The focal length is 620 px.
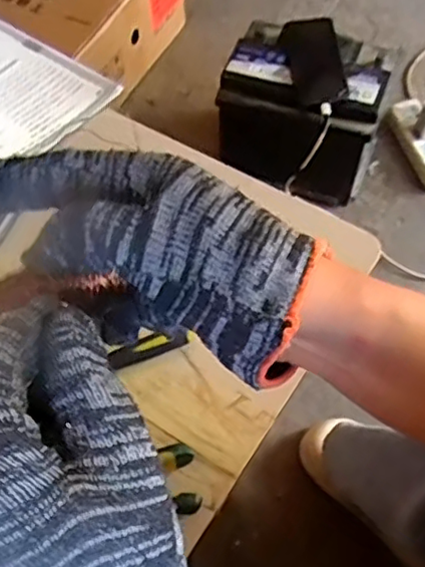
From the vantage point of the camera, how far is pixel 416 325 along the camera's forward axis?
255 millimetres

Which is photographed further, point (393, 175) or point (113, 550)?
point (393, 175)

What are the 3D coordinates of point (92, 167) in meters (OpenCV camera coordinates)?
(-0.049, -0.045, 0.263)

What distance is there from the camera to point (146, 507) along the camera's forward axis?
18.9 centimetres

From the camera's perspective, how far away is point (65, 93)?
0.590 m

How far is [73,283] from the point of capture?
251 mm

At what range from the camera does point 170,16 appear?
1224 mm

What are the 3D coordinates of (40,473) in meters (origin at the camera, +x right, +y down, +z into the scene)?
(-0.051, 0.056, 0.175)

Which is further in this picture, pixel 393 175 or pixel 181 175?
pixel 393 175

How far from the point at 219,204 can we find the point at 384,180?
0.894m

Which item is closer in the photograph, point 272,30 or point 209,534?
point 209,534

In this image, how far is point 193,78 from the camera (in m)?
1.213

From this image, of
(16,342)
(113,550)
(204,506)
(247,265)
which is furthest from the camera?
(204,506)

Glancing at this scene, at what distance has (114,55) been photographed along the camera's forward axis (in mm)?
1112

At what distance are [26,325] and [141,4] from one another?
40.63 inches

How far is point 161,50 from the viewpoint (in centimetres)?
123.5

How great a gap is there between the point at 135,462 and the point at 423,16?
4.208ft

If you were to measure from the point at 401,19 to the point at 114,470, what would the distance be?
1.278 m

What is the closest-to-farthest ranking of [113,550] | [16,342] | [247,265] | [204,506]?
[113,550]
[16,342]
[247,265]
[204,506]

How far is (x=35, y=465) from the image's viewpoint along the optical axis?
176 millimetres

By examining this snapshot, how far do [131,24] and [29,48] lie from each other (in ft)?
1.788

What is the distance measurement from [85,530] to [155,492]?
28 mm

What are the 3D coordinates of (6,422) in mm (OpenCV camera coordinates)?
(-61, 41, 178)
